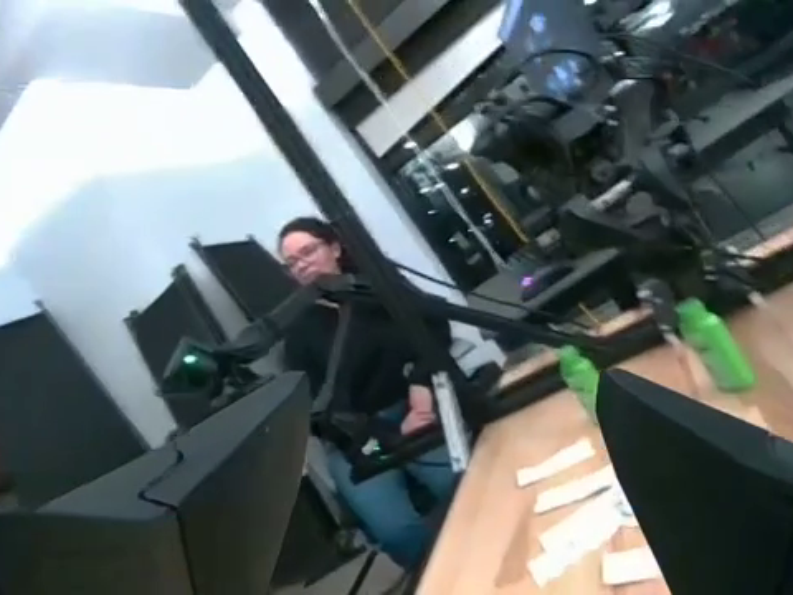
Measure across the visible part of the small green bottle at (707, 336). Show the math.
Physical size ≈ 10.2 cm
Edges: (683, 301), (744, 389)
Size in the image = sqrt((744 - 683)^2 + (389 - 301)^2) = 107 px
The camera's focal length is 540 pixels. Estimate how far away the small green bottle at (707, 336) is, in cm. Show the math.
Distance from the camera = focal length * physical size / size in the image = 540 * 10.2 / 107 = 51.5 cm
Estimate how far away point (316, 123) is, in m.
3.636
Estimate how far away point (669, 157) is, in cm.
50.3
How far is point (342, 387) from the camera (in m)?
0.962
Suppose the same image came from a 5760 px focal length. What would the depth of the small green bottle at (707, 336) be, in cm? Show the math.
Distance from the camera = focal length * physical size / size in the image = 5760 * 10.2 / 107 = 549.1 cm
